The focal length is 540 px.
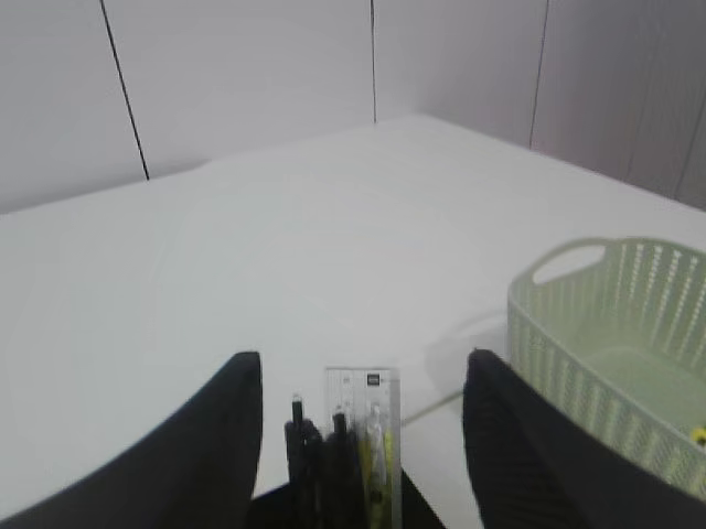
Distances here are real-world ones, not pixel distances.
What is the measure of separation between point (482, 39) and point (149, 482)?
107.6cm

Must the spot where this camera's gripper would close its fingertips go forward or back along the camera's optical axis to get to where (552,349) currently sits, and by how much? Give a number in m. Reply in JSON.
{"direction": "forward", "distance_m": 0.184}

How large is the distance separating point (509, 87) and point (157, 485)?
1.149 m

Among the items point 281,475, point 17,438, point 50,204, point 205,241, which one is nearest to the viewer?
point 281,475

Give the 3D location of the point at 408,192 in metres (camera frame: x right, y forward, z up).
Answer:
(0.071, 0.705, 0.069)

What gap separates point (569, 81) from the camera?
3.901 ft

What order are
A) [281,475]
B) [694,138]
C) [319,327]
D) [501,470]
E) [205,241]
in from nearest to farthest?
[501,470]
[281,475]
[319,327]
[205,241]
[694,138]

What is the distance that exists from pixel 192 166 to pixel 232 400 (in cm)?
79.9

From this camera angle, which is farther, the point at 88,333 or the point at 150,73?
the point at 150,73

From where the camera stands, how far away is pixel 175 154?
82.5cm

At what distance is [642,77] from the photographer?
1.310 m

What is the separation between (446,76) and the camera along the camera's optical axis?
1.018 meters

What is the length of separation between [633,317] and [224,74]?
25.43 inches

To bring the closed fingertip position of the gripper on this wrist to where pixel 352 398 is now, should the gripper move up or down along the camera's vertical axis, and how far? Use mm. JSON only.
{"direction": "down", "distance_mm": 28}

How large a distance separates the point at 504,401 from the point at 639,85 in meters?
1.447

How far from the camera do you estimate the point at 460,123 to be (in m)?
1.087

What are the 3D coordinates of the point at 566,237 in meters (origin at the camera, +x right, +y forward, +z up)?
(0.227, 0.582, 0.009)

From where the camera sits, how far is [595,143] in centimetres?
132.9

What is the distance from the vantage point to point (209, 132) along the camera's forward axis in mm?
836

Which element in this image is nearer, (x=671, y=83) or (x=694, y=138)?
(x=671, y=83)

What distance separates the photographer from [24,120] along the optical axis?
0.708 m

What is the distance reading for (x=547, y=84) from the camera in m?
1.162

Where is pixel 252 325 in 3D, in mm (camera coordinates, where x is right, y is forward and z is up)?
(-90, 479, -71)

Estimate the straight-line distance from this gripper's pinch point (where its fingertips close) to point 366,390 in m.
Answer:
0.095

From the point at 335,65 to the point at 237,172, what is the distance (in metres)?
0.254

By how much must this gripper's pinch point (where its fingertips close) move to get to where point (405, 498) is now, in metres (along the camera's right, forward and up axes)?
(0.018, 0.093, -0.067)

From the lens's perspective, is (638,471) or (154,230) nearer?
(638,471)
